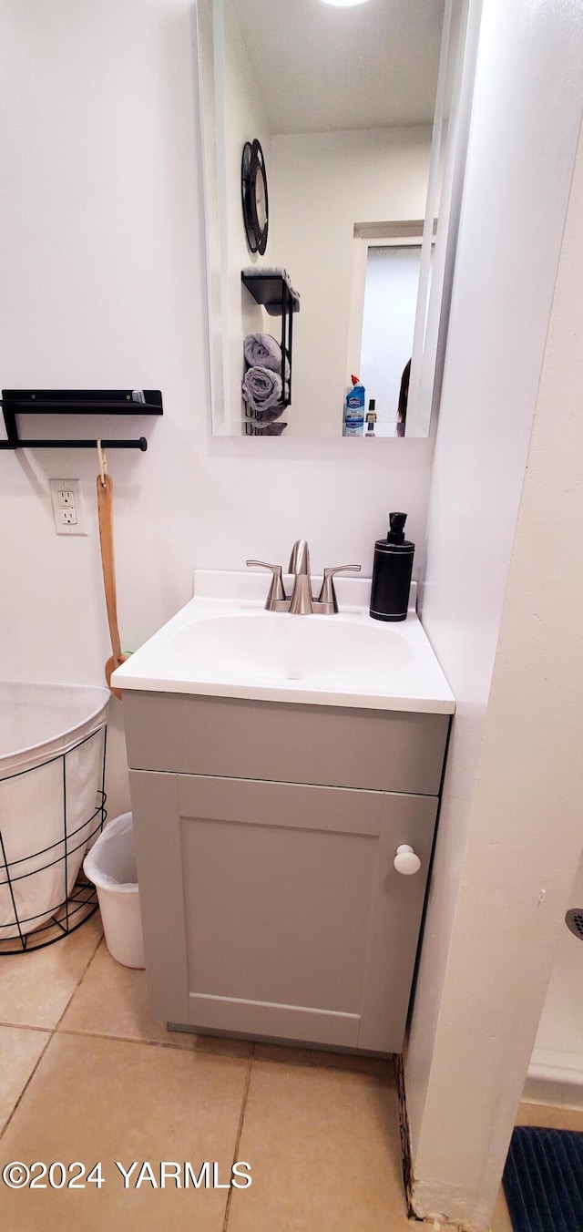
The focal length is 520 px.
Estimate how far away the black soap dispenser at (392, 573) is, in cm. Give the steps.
Edges: (397, 512), (388, 622)
True span ≈ 21.9 cm
Apparent span = √((397 − 388)² + (622 − 512)²) = 110 px
Distance from the camera = focal length × true span ÷ apparent span = 520 × 21.9 ÷ 110 = 103.5 cm
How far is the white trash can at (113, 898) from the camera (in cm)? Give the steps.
Edges: (116, 817), (131, 969)
True span ≈ 34.3 cm
Apparent span = √((131 − 116)² + (969 − 817)²) = 153 px
Distance from the camera = focal length × true span ÷ apparent span = 520 × 34.3 ÷ 153 = 116.6 cm
